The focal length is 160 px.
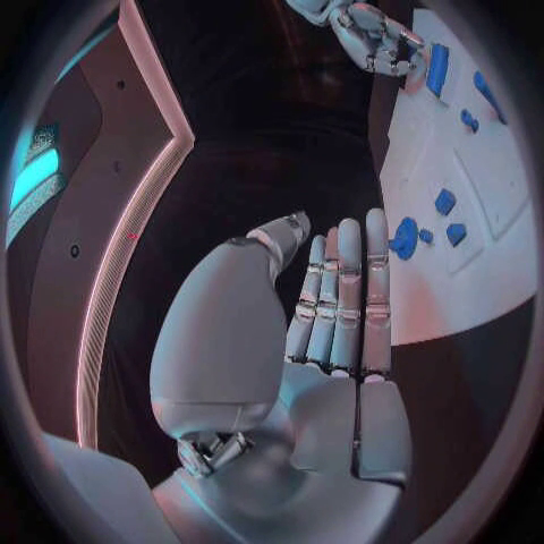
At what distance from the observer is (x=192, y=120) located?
1454 mm

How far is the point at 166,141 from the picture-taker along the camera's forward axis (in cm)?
127.7

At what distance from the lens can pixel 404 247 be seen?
0.655 ft

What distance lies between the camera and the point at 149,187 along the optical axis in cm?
122.4

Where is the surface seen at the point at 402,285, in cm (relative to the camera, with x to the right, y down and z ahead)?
(23.1, 2.0, 21.5)

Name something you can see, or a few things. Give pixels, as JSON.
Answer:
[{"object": "board", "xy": [453, 295]}]

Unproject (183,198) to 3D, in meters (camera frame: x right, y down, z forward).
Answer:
(-0.809, -0.522, 1.189)

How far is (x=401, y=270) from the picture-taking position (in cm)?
22.4

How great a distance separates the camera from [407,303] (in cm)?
19.3

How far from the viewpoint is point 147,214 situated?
1253 mm

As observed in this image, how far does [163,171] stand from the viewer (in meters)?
1.336
